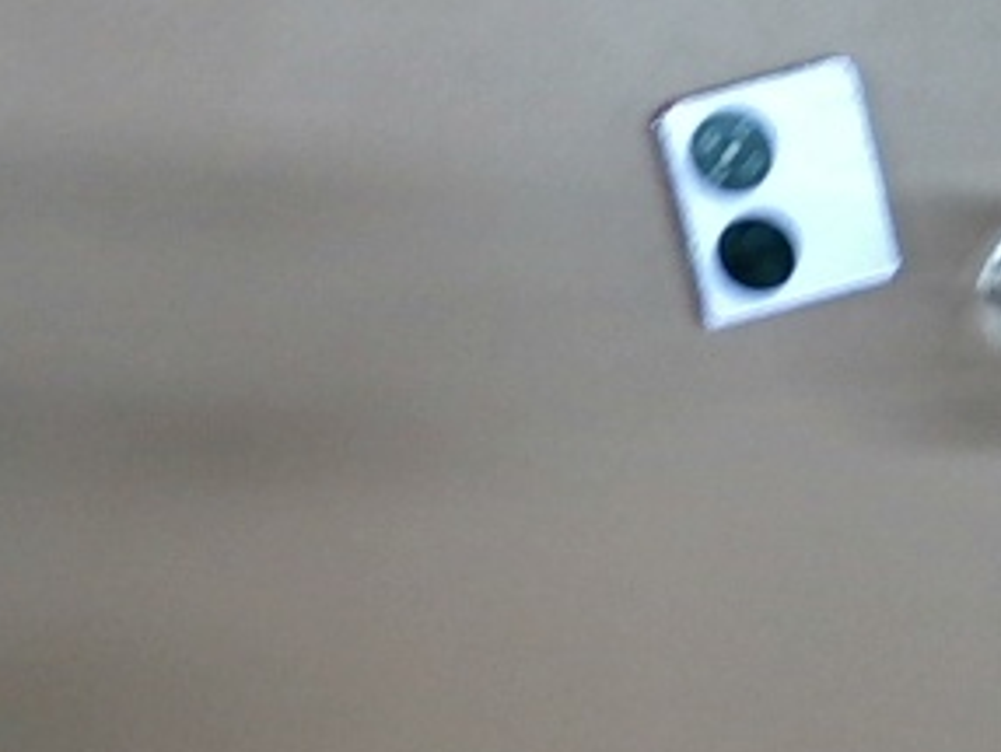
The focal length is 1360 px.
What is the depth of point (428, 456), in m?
0.536
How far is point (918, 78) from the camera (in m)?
0.507
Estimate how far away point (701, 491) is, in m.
0.538
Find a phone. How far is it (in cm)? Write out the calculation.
Location: (771, 190)
Endpoints: (749, 77), (811, 307)
Apparent span = √((811 − 749)² + (307 − 77)²) = 238 px
Actual span ≈ 9.0 cm
Depth = focal length × actual span / apparent span = 1360 × 9.0 / 238 = 51.4 cm
